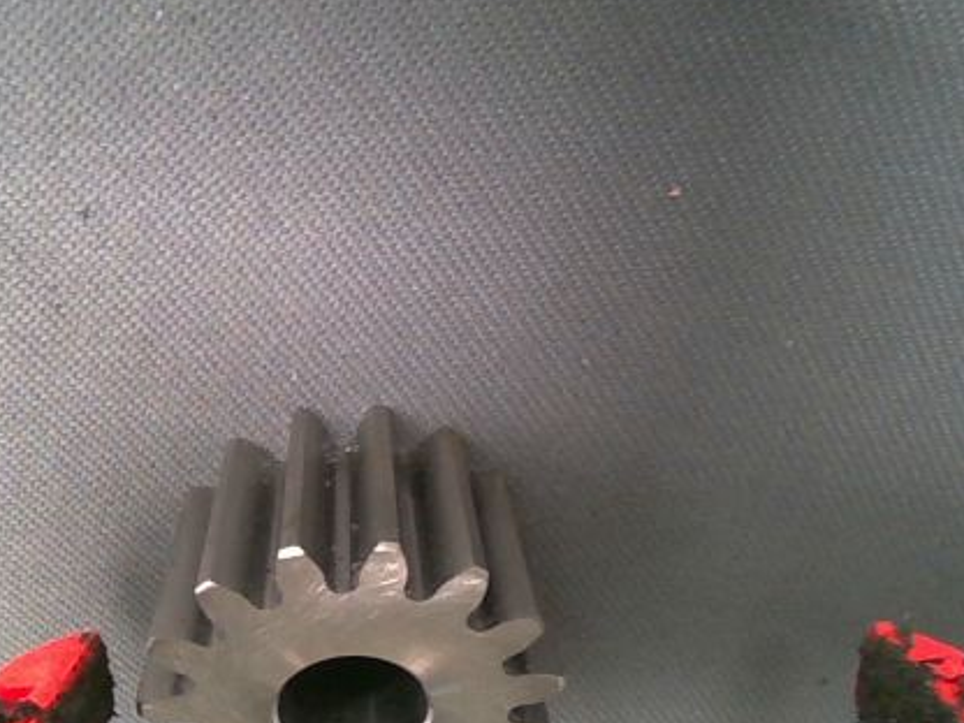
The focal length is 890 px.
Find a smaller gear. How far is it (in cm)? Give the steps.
Location: (339, 652)
Edge pixels: (168, 577), (522, 662)
Apparent size = sqrt((522 - 168)^2 + (662 - 577)^2) = 364 px
True size ≈ 3.6 cm
Depth = focal length * true size / apparent size = 890 * 3.6 / 364 = 8.8 cm
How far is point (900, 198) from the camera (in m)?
0.090
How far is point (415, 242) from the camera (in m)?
0.090
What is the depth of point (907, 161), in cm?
8.8
